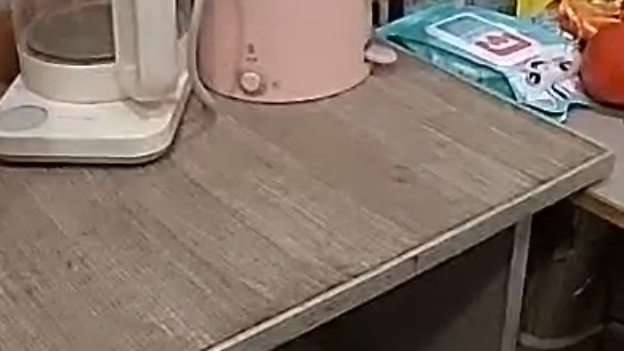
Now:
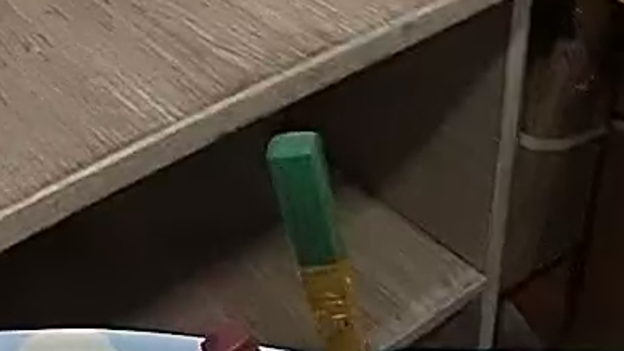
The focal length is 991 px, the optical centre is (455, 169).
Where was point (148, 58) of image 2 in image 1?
[181, 283]
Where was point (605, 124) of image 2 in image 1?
[601, 324]
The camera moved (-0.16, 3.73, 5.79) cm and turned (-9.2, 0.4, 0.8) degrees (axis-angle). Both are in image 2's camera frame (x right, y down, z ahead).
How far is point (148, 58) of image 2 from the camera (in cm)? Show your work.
In image 1: (181, 283)
Lens distortion: too large to triangulate
Depth ≈ 50.4 cm
